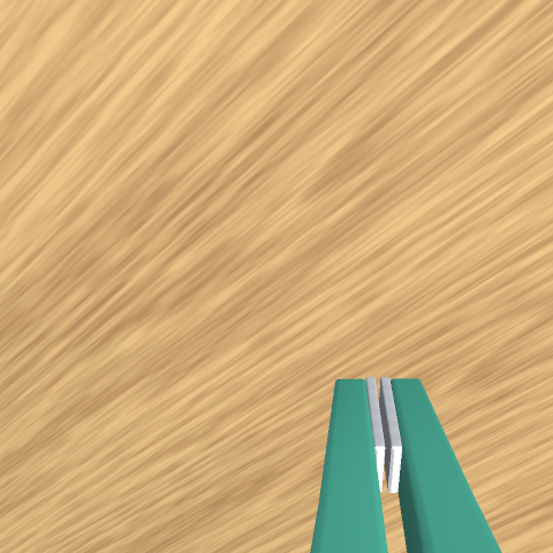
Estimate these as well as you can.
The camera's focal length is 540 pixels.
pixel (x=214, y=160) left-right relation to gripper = Left.
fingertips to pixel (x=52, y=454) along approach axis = 1.9 cm.
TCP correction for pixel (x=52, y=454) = Left by 7.3 cm; down by 3.4 cm.
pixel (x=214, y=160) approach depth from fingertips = 1.7 cm.
